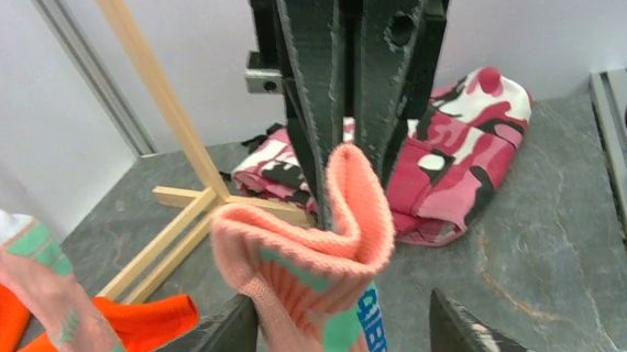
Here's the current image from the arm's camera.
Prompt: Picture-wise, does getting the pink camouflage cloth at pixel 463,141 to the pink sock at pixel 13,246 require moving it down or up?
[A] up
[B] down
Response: B

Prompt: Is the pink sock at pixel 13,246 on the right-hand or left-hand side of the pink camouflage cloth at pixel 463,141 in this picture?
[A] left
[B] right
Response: A

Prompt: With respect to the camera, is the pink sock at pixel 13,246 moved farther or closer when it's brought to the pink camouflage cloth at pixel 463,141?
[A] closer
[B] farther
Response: B

